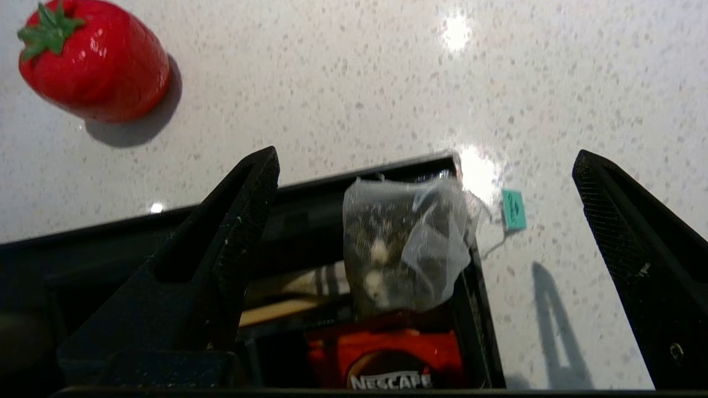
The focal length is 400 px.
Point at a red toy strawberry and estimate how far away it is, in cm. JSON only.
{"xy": [92, 56], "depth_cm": 22.6}
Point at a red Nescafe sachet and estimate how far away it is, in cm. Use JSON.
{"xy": [387, 367], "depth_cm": 14.2}
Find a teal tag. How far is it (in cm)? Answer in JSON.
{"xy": [513, 209], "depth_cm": 22.4}
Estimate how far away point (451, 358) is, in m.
0.14
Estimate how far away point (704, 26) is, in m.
0.23
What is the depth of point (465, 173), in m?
0.23
